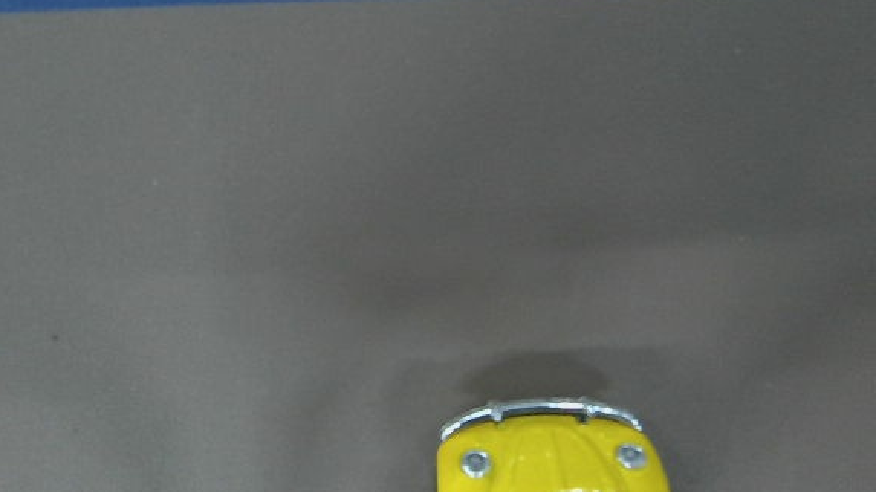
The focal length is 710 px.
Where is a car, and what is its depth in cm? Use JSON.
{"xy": [537, 474], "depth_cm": 14.6}
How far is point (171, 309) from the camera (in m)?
0.160
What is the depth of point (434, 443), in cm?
16.4
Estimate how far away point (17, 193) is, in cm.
15.7
